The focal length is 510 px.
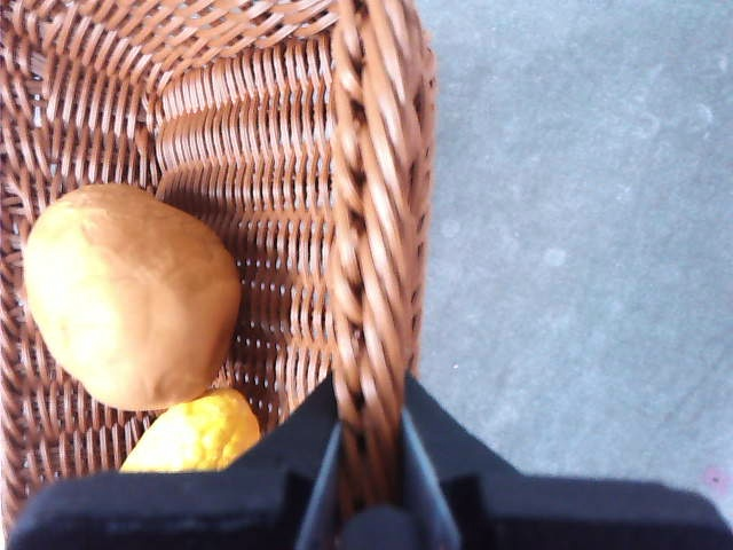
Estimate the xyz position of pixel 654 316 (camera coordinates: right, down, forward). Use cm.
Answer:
(13.8, 2.2, 25.8)

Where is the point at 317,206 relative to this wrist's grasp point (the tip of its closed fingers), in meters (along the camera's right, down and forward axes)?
(-0.021, -0.053, 0.060)

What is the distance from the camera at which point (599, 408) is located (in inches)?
10.20

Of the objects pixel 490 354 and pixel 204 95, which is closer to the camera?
pixel 204 95

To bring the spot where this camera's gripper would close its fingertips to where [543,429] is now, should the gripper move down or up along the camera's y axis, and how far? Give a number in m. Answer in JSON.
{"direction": "down", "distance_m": 0.051}

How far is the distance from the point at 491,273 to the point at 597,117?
104 mm

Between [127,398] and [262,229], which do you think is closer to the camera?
[127,398]

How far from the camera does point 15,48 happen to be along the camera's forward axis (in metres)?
0.20

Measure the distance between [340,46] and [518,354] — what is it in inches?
8.51

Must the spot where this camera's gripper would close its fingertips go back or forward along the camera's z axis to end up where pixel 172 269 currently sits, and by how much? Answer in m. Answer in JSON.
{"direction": "forward", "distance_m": 0.043}

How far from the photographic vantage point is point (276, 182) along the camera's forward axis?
19.5 cm

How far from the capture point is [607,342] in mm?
264

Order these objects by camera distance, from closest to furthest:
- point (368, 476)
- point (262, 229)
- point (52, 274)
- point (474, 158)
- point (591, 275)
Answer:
point (368, 476), point (52, 274), point (262, 229), point (591, 275), point (474, 158)

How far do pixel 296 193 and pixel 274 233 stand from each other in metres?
0.02

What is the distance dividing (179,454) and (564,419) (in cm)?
18.7

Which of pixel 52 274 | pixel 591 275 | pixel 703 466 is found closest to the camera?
pixel 52 274

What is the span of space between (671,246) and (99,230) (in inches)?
10.04

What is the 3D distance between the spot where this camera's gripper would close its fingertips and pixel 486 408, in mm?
173

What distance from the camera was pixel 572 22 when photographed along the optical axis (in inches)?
12.00

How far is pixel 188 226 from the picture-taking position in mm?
181

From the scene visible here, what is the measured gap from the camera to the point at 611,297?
26.7 centimetres

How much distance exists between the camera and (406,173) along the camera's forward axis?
101mm

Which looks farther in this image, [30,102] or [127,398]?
[30,102]

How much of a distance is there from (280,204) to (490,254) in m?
0.14

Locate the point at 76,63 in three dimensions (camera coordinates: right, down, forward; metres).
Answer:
(-0.123, -0.087, 0.213)

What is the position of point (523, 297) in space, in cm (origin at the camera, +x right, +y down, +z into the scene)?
(8.2, 1.3, 28.4)

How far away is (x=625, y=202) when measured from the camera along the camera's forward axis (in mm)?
273
